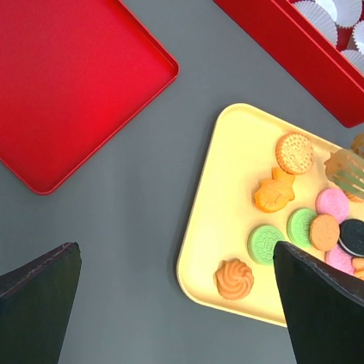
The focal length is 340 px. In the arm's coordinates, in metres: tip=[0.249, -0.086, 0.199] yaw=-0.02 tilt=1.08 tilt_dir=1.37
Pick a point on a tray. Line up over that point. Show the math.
Tray: at (226, 181)
Where the gripper would land: (118, 259)
Error right in the image ≈ 0.112 m
Error up in the image ≈ 0.084 m
Image right, in the arm's axes = (cos(yaw), sin(yaw)) = (cos(-0.02), sin(-0.02)) = (1.000, -0.020)
Image up, in the arm's axes = (-sin(yaw), cos(yaw)) = (0.020, 1.000)
Move = error right · image right + error up · image up = 0.112 · (1.000, -0.020) + 0.084 · (0.020, 1.000) = (0.114, 0.082) m
New position = tip + move = (0.249, -0.086) + (0.114, 0.082) = (0.363, -0.004) m
Distance to move = √(0.114² + 0.082²) = 0.140 m
Lined up before the move (within 0.02 m)? 0.140 ≥ 0.02, so no
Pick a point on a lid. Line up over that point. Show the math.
Lid: at (23, 78)
Where the gripper would land: (118, 259)
Error right in the image ≈ -0.095 m
Error up in the image ≈ 0.170 m
Image right, in the arm's axes = (cos(yaw), sin(yaw)) = (cos(-0.02), sin(-0.02)) = (1.000, -0.020)
Image up, in the arm's axes = (-sin(yaw), cos(yaw)) = (0.020, 1.000)
Move = error right · image right + error up · image up = -0.095 · (1.000, -0.020) + 0.170 · (0.020, 1.000) = (-0.092, 0.172) m
New position = tip + move = (0.249, -0.086) + (-0.092, 0.172) = (0.157, 0.086) m
Distance to move = √((-0.092)² + 0.172²) = 0.195 m
Lined up before the move (within 0.02 m)? 0.195 ≥ 0.02, so no
